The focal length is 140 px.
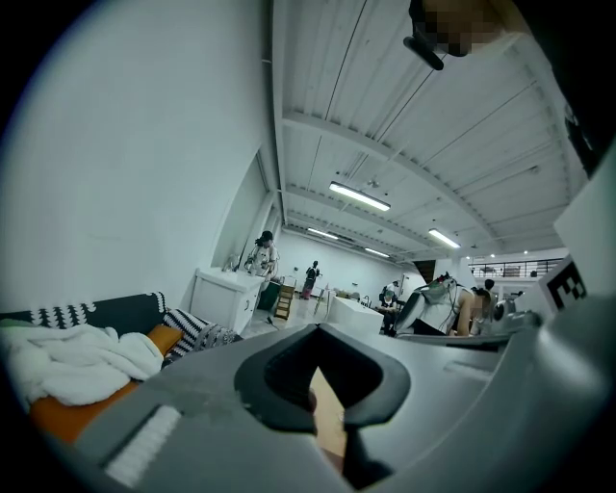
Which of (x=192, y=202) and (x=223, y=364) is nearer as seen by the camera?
(x=223, y=364)

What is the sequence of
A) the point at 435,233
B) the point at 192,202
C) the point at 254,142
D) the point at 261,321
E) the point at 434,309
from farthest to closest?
the point at 435,233, the point at 261,321, the point at 254,142, the point at 434,309, the point at 192,202

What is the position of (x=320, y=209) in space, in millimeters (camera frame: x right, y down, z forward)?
(222, -1050, 3648)

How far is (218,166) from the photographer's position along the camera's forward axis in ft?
3.16

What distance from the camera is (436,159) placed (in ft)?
4.41

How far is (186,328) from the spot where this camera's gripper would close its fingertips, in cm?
102.0

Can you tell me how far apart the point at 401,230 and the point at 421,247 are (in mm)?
1049

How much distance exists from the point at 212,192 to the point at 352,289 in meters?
4.14

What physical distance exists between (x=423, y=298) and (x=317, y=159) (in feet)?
7.90

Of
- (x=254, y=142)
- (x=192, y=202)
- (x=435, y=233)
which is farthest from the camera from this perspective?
(x=435, y=233)

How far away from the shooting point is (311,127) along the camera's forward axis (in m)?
1.38

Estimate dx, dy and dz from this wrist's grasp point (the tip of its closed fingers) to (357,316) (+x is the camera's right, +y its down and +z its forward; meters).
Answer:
(0.850, 1.204, 2.458)

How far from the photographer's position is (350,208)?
3252 mm

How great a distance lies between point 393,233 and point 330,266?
1.97 meters

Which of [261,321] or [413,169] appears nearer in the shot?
[413,169]

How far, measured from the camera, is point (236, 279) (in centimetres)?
134.8

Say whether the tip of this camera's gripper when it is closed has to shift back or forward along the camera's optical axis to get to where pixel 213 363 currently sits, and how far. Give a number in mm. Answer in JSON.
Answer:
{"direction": "back", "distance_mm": 59}

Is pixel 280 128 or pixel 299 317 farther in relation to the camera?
pixel 299 317

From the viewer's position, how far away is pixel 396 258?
4.35m

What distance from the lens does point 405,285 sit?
167.42 inches

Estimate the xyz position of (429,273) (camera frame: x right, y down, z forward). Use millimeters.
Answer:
(3661, 739, 3802)

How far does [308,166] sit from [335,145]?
71.0 centimetres

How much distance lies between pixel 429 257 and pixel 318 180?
13.143 ft

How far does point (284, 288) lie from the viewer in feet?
9.09

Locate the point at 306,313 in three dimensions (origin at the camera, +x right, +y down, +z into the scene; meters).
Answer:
(-0.141, 1.530, 3.357)

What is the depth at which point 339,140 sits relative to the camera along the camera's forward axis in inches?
57.64

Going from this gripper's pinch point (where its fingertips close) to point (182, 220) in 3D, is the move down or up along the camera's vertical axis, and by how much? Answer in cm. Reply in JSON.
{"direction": "up", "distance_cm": 26.0}
